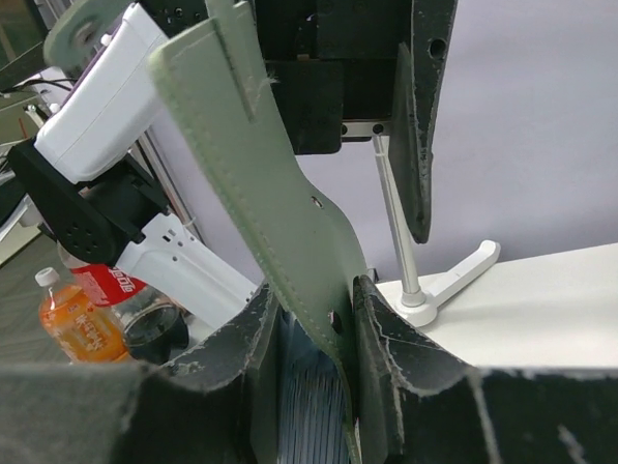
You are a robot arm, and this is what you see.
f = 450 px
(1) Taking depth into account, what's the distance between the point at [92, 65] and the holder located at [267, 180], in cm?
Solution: 31.0 cm.
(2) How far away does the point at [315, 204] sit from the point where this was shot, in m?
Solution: 0.143 m.
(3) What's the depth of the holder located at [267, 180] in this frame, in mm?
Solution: 104 mm.
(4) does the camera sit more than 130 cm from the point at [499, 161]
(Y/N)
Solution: N.
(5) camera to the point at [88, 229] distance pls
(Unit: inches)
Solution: 16.2 in.
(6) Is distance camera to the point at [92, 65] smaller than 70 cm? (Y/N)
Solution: Y.
